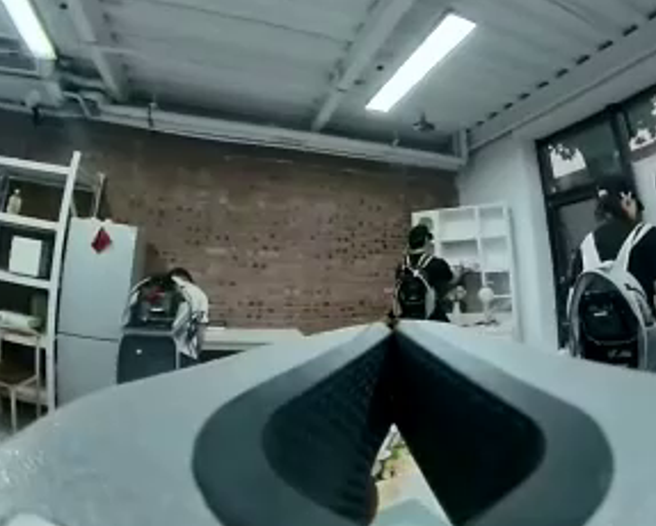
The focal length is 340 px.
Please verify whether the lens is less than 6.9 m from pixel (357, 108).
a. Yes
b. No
a. Yes
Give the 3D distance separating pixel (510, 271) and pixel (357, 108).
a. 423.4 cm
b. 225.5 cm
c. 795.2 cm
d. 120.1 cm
b. 225.5 cm
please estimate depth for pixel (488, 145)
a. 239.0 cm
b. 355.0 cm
b. 355.0 cm
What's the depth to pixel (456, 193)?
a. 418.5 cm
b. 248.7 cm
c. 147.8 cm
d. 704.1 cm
a. 418.5 cm
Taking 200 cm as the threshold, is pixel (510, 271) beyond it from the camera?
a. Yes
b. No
a. Yes
